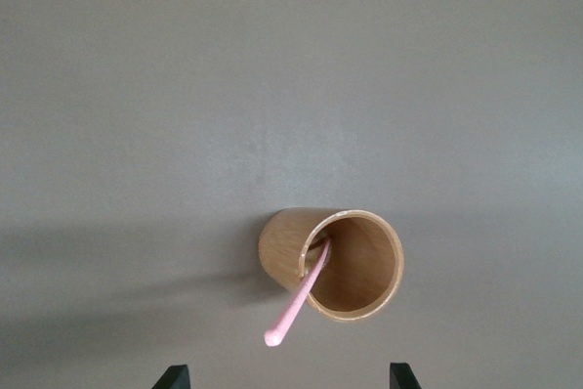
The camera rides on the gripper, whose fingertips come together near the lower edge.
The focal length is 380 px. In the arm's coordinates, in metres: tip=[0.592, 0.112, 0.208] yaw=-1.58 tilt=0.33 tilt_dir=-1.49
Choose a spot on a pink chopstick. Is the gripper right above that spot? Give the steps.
Pink chopstick: pixel (274, 336)
Where the gripper would land: (231, 283)
Offset right in the image ≈ -0.003 m
Offset up in the image ≈ 0.012 m (measured parallel to the ground, though from here the point appears below the landing spot)
Image right, in the arm's axes = (cos(yaw), sin(yaw)) = (cos(-1.58), sin(-1.58)) = (-0.009, -1.000)
Image up, in the arm's axes = (-sin(yaw), cos(yaw)) = (1.000, -0.009)
Move = offset right * image right + offset up * image up = -0.003 * (-0.009, -1.000) + 0.012 * (1.000, -0.009) = (0.012, 0.003) m
Target = tip + move = (0.592, 0.112) + (0.012, 0.003) = (0.604, 0.115) m
Length of the move = sqrt(0.012^2 + 0.003^2) = 0.012 m
Lined up (within 0.02 m)? 0.012 < 0.02, so yes
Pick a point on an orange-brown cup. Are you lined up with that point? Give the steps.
Orange-brown cup: pixel (358, 280)
Where the gripper would land: (231, 283)
Offset right in the image ≈ 0.096 m
Offset up in the image ≈ 0.008 m
Image right, in the arm's axes = (cos(yaw), sin(yaw)) = (cos(-1.58), sin(-1.58)) = (-0.009, -1.000)
Image up, in the arm's axes = (-sin(yaw), cos(yaw)) = (1.000, -0.009)
Move = offset right * image right + offset up * image up = 0.096 * (-0.009, -1.000) + 0.008 * (1.000, -0.009) = (0.007, -0.096) m
Target = tip + move = (0.592, 0.112) + (0.007, -0.096) = (0.599, 0.016) m
Length of the move = sqrt(0.007^2 + (-0.096)^2) = 0.096 m
Lined up (within 0.02 m)? 0.096 >= 0.02, so no
